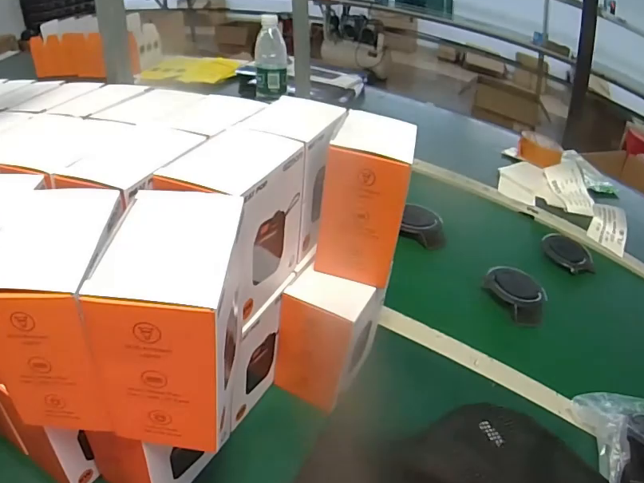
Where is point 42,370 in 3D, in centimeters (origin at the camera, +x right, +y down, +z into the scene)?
(-14.2, 6.4, 21.6)

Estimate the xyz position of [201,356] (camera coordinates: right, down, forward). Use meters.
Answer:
(-0.053, 0.051, 0.210)

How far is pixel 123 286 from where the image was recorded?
0.654 ft

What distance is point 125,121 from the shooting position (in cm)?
37.3

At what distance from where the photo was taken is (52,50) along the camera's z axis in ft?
4.293

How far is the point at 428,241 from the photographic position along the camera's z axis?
27.73 inches

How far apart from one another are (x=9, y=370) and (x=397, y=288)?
473mm

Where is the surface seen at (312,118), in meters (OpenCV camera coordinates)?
(-0.003, -0.103, 0.408)

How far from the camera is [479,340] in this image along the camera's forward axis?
0.543 metres

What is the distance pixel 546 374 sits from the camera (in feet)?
1.674

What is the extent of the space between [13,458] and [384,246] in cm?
36.6

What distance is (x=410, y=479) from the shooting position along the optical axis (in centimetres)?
33.1

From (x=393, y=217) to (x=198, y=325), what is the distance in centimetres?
21.1

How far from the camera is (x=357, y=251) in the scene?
1.258ft

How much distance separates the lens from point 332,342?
391mm
